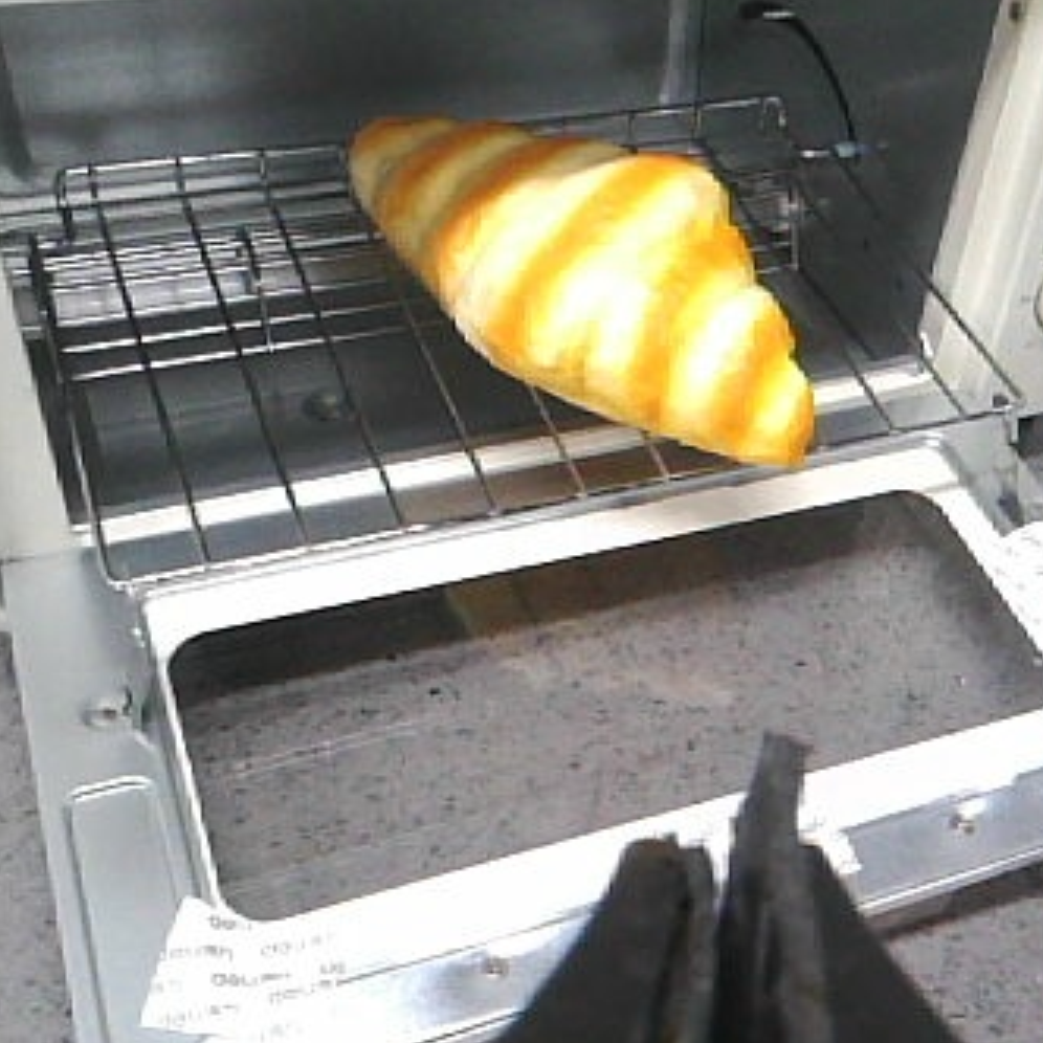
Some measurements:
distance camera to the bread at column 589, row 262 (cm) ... 38.3
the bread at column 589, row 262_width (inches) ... 2.6
